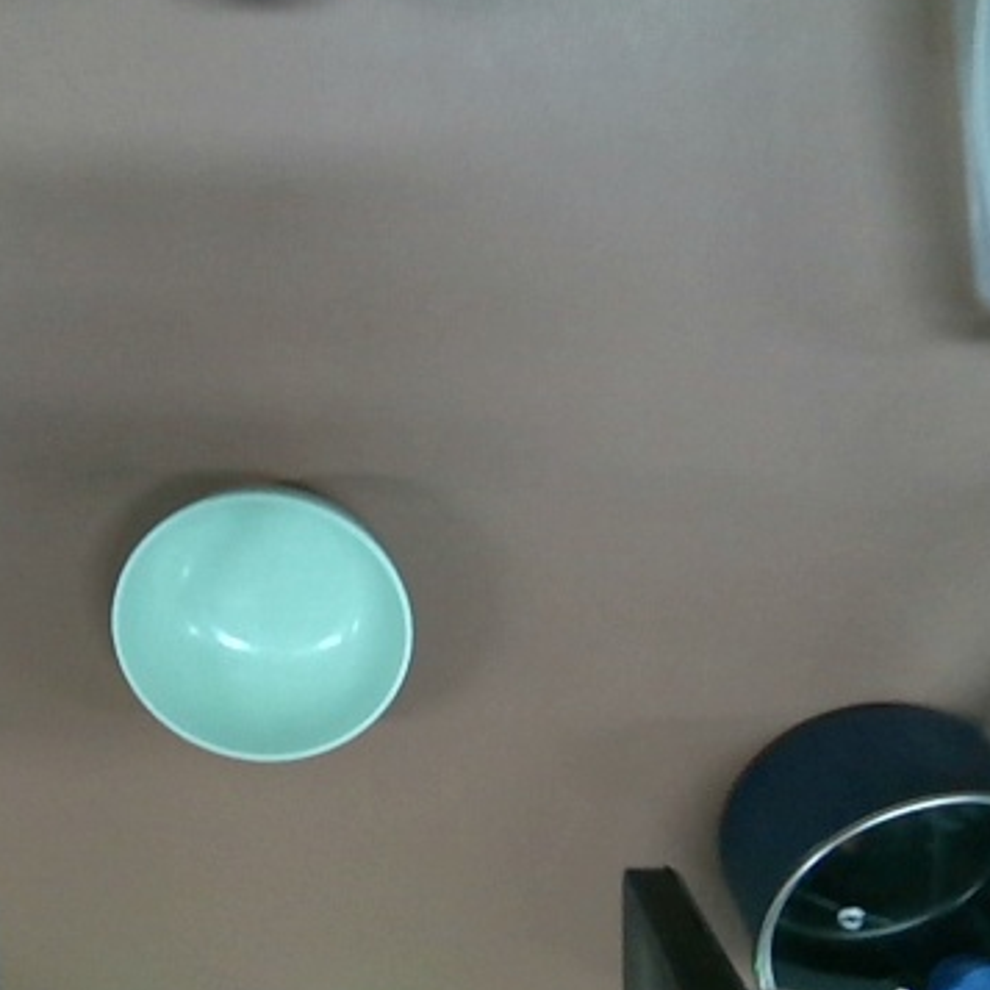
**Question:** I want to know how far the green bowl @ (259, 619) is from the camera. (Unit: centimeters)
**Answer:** Roughly 53.0 centimeters.

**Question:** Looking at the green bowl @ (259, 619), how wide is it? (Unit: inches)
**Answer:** 5.3 inches, roughly.

